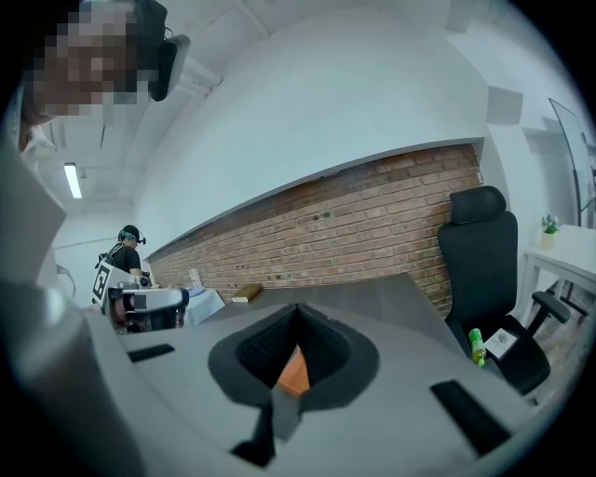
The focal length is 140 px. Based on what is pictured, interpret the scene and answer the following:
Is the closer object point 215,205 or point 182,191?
point 215,205

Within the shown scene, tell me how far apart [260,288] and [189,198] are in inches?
42.14

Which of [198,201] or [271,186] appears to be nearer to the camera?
[271,186]

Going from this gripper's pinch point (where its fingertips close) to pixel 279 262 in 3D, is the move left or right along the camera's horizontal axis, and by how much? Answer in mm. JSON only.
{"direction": "left", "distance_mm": 131}

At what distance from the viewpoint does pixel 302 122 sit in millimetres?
655

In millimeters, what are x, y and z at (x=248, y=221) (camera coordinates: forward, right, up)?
(1041, -393, 119)

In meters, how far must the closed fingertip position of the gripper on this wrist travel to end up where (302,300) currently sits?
0.725

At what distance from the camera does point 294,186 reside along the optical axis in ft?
2.825

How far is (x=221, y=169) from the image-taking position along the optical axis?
2.984 ft

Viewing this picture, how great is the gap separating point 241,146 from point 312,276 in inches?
39.35

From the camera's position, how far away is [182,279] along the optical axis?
171.7 centimetres

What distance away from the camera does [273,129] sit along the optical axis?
2.361 feet

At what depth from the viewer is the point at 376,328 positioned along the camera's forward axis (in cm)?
40.6

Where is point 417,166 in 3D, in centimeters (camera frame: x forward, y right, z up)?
(58.0, 64.5, 38.4)

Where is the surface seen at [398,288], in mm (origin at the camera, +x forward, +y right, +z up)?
(578, 482, -252)

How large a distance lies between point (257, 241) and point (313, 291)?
21.33 inches

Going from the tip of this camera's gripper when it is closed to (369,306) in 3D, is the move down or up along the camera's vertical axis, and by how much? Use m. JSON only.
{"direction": "down", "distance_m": 0.252}

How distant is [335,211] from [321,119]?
51.6 cm

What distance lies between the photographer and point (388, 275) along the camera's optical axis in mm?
726

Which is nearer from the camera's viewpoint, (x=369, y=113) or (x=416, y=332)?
(x=416, y=332)

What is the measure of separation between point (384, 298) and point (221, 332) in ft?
2.694

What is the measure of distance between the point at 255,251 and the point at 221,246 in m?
0.420

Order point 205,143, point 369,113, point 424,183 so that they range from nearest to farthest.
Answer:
point 369,113, point 424,183, point 205,143

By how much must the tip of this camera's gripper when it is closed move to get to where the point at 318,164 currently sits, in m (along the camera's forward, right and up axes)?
(0.559, 0.103, 0.422)

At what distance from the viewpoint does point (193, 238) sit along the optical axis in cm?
139.3

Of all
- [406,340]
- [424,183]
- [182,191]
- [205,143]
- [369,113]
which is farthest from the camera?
[182,191]

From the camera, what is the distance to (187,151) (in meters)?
1.070
